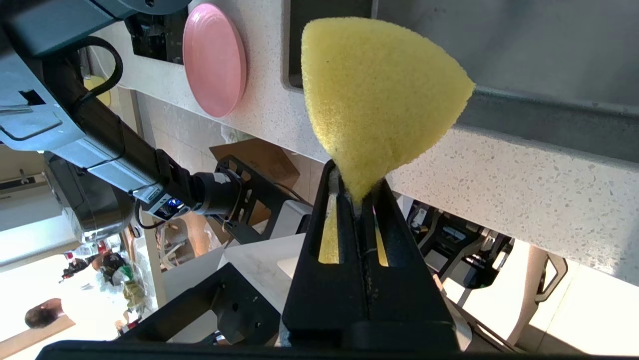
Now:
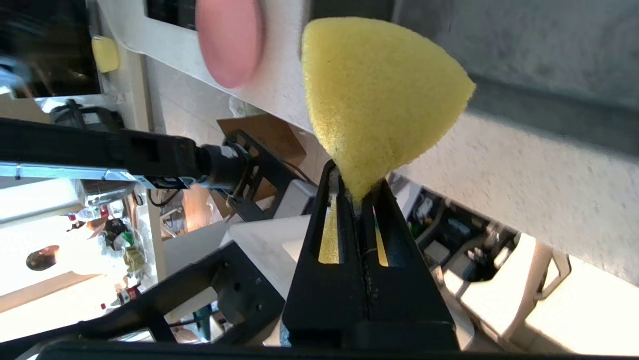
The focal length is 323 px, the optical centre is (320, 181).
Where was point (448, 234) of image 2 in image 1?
[445, 242]
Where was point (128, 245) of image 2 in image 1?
[127, 279]
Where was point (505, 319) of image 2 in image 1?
[508, 324]
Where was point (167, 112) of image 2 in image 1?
[160, 142]
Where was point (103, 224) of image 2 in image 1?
[101, 259]
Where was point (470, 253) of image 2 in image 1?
[469, 259]
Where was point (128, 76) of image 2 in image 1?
[120, 111]
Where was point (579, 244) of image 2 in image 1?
[556, 240]
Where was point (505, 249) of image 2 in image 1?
[502, 253]
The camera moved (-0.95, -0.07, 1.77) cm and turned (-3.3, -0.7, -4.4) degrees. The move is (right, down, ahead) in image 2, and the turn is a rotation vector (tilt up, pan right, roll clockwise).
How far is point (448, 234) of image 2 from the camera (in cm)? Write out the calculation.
Match in image 1: (445, 242)
Lens distortion: small
Without the rotation = (445, 242) rotated by (3.3, 0.7, 4.4) degrees = (444, 233)
Shift in x = 444 - 448 = -4 px, too small to triangulate
Depth by eye ≈ 104.4 cm
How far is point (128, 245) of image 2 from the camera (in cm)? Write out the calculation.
Match in image 1: (127, 279)
Lens distortion: small
Without the rotation = (127, 279) rotated by (3.3, 0.7, 4.4) degrees = (129, 244)
Shift in x = 129 - 128 = 1 px, too small to triangulate
Depth by eye ≈ 158.1 cm
